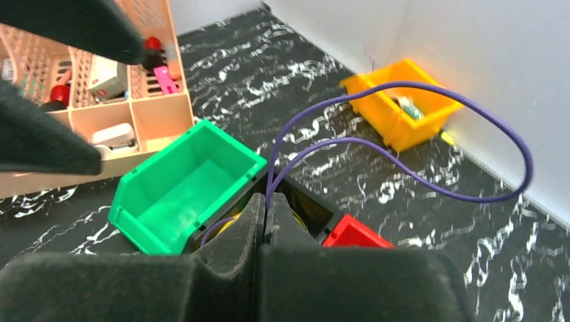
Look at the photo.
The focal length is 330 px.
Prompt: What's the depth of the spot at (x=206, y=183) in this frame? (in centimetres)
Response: 49.6 centimetres

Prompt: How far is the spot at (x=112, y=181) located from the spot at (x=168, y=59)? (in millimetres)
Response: 283 millimetres

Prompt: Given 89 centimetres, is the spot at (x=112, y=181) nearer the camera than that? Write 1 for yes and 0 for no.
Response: 1

